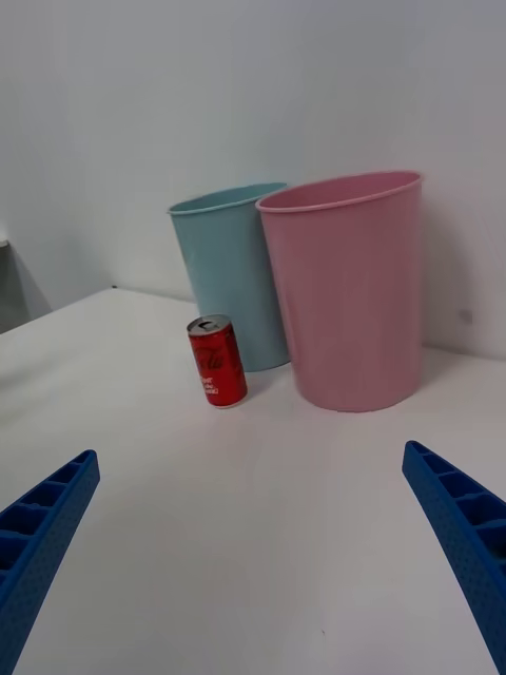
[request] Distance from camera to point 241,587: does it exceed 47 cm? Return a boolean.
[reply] False
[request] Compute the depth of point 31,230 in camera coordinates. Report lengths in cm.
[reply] Roughly 132.9 cm
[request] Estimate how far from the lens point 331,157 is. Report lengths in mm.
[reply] Roughly 507 mm
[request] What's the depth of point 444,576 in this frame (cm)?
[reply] Roughly 27.5 cm
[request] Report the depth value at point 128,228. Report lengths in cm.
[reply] Roughly 91.2 cm
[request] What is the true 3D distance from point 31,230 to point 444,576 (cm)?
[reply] Roughly 144.0 cm
